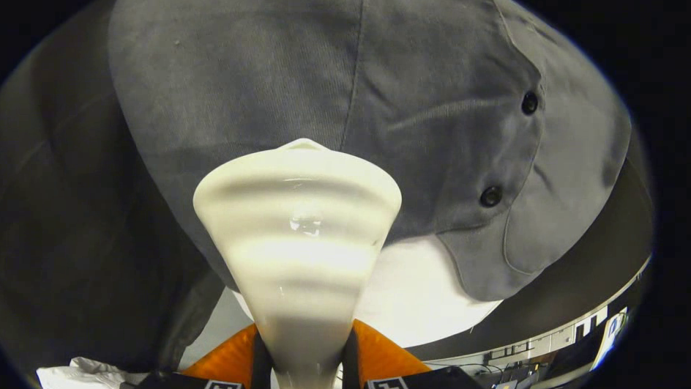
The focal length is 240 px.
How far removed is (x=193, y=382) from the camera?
44 millimetres

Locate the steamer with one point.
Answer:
(298, 246)

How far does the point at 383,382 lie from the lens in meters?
0.058

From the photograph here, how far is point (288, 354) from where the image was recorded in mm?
87

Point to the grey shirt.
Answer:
(271, 63)

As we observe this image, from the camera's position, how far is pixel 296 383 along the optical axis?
0.084 metres

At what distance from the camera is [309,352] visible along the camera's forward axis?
0.289ft

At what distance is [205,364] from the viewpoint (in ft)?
0.208

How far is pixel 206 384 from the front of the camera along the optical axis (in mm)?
45
